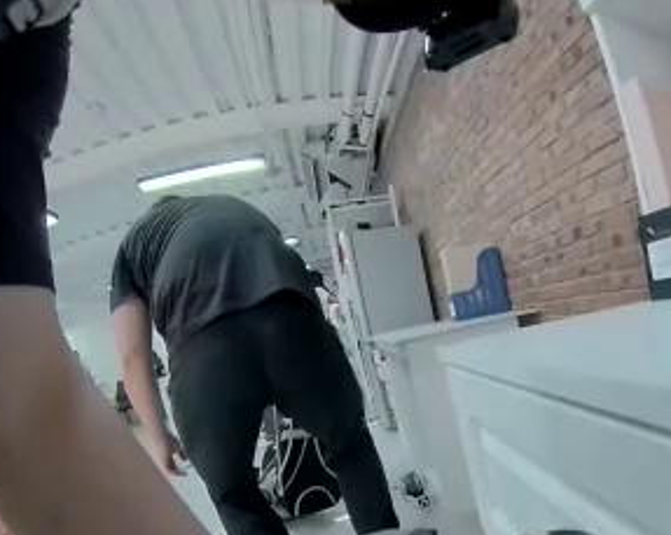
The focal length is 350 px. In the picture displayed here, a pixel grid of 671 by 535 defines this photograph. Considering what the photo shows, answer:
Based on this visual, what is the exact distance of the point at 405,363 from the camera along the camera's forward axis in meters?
1.260

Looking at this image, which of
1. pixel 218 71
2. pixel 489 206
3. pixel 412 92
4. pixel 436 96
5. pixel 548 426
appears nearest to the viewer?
pixel 548 426

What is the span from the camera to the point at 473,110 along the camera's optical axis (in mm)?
1579

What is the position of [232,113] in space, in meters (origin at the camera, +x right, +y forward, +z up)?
(-0.955, 3.308, 1.348)

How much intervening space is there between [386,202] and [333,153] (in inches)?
33.33

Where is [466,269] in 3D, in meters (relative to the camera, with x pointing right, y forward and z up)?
(0.560, 1.489, 0.004)

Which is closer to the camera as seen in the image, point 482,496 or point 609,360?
point 609,360

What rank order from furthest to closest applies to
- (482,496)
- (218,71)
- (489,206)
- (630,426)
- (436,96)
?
(218,71)
(436,96)
(489,206)
(482,496)
(630,426)

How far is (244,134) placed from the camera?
339.0cm

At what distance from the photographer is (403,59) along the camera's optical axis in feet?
7.850

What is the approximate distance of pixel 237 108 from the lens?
331.7cm

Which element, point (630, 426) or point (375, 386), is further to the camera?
point (375, 386)

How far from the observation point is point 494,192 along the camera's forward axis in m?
1.469

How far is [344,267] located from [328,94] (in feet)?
5.203

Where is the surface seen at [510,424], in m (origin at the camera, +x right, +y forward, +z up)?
(0.112, 0.199, -0.105)

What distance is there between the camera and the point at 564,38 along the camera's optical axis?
875 millimetres

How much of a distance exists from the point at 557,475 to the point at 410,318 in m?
2.460

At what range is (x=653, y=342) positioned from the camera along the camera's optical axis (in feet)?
0.451

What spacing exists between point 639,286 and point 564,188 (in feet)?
1.411

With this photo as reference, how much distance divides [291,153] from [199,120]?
1155 mm

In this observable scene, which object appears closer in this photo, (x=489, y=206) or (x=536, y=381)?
(x=536, y=381)

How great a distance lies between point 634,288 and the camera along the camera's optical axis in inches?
27.21

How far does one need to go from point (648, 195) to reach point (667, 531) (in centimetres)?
46.8
